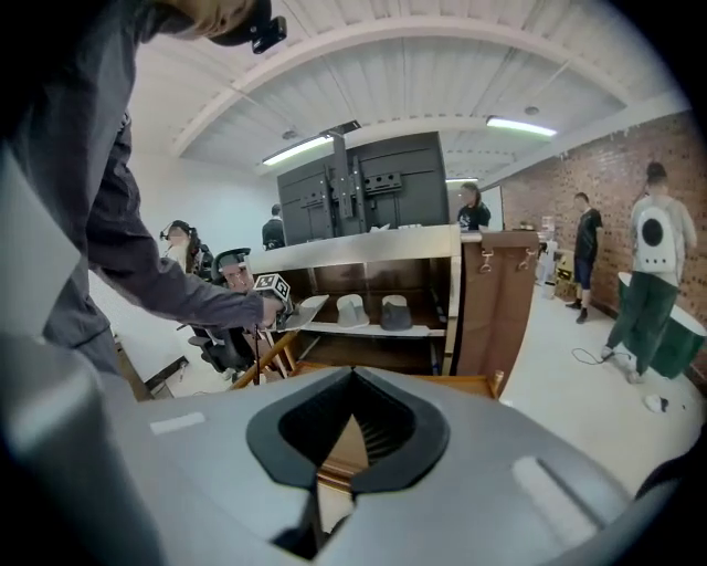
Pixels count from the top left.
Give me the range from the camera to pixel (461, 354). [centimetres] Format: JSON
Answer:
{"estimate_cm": 47.6}
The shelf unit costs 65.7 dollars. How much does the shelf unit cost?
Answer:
The shelf unit costs 65.7 dollars.
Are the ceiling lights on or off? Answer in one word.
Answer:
On
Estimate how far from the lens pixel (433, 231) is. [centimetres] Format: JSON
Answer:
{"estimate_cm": 37.3}
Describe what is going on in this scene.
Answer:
A person in dark clothing reaches toward a low shelf unit holding a few rounded items, with the gripper in the foreground. Several other people stand or sit around a bright room with a white ceiling and a brick wall. A large black panel stands behind the shelf.
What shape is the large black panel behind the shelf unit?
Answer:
Flat and rectangular
